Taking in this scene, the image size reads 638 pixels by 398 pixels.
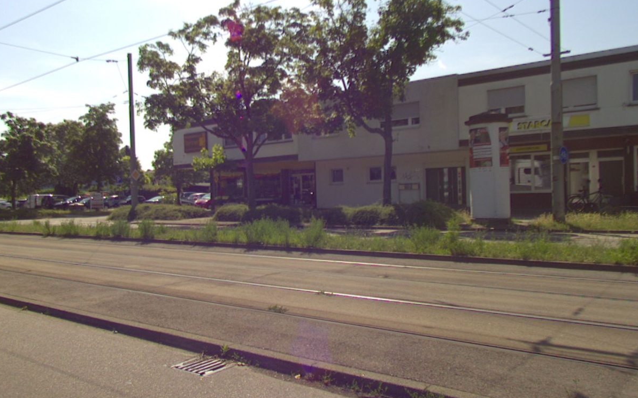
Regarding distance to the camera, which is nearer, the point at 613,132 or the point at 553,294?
the point at 553,294

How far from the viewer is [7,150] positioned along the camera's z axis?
44143mm

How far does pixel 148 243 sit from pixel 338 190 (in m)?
20.1

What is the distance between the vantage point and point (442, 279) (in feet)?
29.8

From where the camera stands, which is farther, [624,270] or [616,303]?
[624,270]

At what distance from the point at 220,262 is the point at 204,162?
23332 millimetres

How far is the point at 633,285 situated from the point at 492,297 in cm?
235

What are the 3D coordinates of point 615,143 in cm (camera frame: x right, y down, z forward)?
(1352, -251, 2695)

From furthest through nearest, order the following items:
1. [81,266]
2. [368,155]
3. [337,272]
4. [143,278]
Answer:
[368,155] > [81,266] > [337,272] > [143,278]

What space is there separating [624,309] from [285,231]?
823 centimetres

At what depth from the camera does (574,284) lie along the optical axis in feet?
27.6

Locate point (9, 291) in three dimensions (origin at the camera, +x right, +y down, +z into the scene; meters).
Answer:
(-5.12, 1.50, 8.23)

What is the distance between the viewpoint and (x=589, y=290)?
7.90m

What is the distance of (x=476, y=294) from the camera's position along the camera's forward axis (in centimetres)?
761

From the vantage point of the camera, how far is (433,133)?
29272 mm

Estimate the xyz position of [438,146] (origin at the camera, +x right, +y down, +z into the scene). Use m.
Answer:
(6.13, -2.70, 29.18)

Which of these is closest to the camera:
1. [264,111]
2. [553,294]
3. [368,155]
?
[553,294]

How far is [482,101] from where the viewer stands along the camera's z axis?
28026 mm

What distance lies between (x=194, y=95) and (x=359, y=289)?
1994 centimetres

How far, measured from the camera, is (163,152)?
66.2m

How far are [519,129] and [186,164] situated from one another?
23.4 meters

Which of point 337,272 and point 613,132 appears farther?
point 613,132

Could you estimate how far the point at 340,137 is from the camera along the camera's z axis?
3231cm
